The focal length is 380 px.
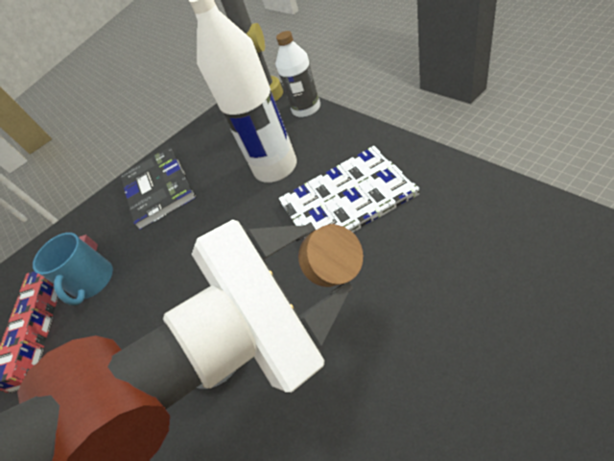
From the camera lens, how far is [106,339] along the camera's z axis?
0.302m

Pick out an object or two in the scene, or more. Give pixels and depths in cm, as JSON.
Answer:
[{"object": "cylinder", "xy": [330, 255], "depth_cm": 36.0}, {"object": "book", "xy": [351, 193], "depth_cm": 62.9}, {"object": "bottle", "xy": [296, 76], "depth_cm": 74.2}, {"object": "box", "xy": [26, 330], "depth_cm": 59.8}]

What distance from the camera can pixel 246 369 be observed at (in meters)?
0.508

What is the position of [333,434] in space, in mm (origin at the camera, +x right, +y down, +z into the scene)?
(30, 232, 434)

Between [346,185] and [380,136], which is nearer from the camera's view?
[346,185]

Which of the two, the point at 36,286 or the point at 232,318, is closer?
the point at 232,318

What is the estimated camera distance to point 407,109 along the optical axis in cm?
187.4

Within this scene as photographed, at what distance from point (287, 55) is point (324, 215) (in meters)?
0.331

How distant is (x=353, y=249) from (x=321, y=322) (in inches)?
3.05

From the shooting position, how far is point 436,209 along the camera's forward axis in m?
0.582

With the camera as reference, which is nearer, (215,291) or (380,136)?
(215,291)

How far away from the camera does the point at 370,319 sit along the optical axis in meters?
0.505

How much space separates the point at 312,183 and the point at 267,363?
0.405 m

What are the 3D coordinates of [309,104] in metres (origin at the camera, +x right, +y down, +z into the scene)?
(0.005, -0.263, 0.794)

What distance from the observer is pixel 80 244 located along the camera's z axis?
623mm

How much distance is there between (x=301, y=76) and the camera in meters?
0.746

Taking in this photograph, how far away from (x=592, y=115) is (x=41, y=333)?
76.69 inches

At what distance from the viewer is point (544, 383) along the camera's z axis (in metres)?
0.411
